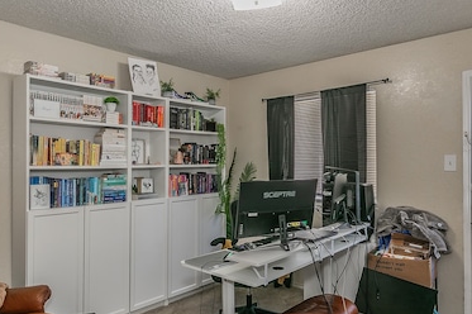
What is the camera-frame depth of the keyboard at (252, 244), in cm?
249.6
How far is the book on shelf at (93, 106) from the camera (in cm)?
317.4
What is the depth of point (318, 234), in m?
2.686
